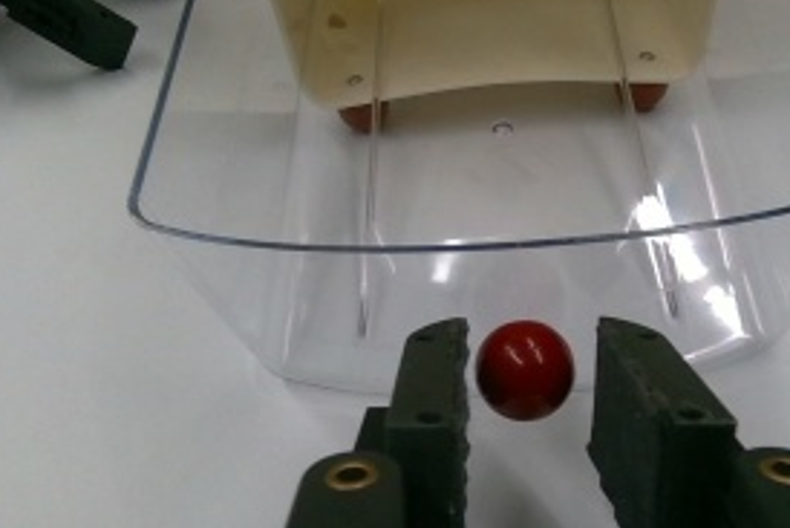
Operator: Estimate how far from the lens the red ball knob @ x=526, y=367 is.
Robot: Looking through the camera, the red ball knob @ x=526, y=367 is about 8.9 centimeters away.
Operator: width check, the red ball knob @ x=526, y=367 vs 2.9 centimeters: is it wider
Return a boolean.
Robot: false
